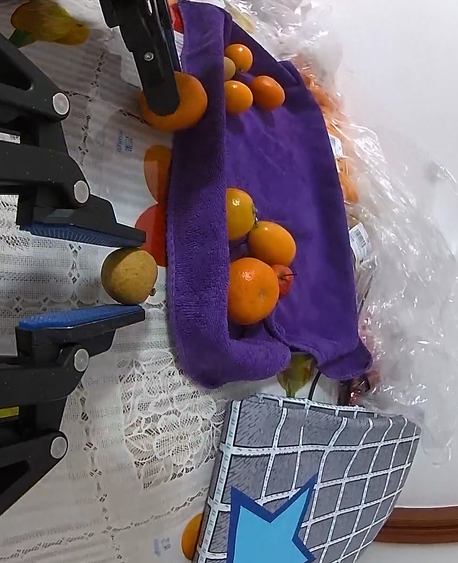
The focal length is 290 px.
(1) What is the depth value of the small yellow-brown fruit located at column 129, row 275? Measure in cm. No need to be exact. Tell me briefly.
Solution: Estimated at 11 centimeters.
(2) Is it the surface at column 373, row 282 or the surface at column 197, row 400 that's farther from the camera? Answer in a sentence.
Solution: The surface at column 373, row 282 is further.
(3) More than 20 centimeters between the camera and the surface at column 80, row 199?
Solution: No.
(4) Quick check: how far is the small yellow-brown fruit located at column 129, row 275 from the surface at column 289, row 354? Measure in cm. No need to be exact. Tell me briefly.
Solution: Looks like 11 centimeters.
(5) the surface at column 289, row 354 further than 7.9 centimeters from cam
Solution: Yes.
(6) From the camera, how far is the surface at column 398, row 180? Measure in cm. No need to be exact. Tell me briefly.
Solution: Estimated at 39 centimeters.
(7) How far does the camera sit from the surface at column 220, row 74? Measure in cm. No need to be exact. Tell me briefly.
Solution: Depth: 18 centimeters.
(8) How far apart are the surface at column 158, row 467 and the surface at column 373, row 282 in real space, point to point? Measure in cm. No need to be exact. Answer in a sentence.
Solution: The distance is about 31 centimeters.
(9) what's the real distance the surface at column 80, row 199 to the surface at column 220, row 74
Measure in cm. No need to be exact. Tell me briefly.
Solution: roughly 17 centimeters
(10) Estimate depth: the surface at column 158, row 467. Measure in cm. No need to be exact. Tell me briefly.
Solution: Somewhere near 13 centimeters.
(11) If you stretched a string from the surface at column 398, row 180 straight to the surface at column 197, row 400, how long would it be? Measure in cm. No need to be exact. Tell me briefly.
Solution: About 43 centimeters, straight-line.
